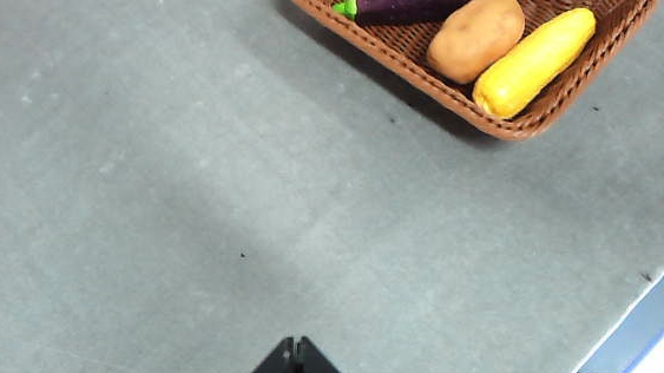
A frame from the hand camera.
**When the yellow corn cob is dragged toward the photo's centre, which side of it trails, right or left?
[A] left [B] right**
B

**For the potato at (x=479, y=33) to come early in a sideways sweep across the picture, which side should the sweep start on, left or right?
[A] right [B] left**
A

**After the wrist spins the camera 180 degrees about its viewing axis, where does the potato appear, right or left?
[A] left [B] right**
A

